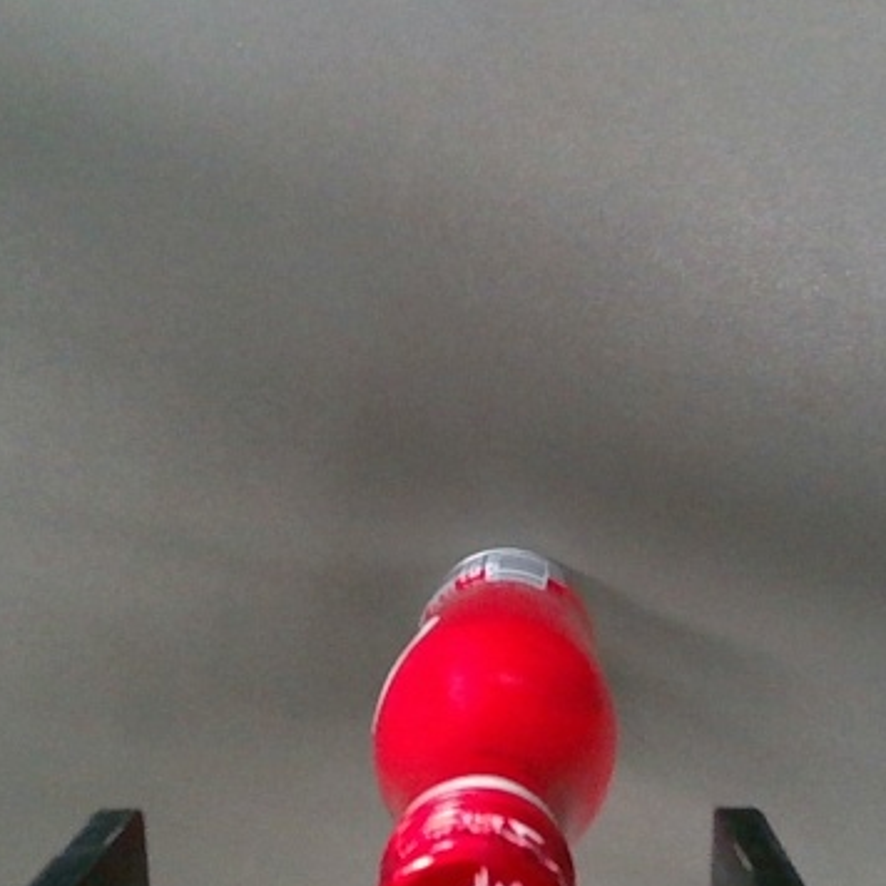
<question>how far do the fingers have to go forward to get to the bottle</question>
<answer>Approximately 13 mm</answer>
<question>In the wrist camera image, what side-to-side and up-down translation aligns the tool tip with the bottle?</question>
<answer>Right by 12 mm; up by 13 mm</answer>
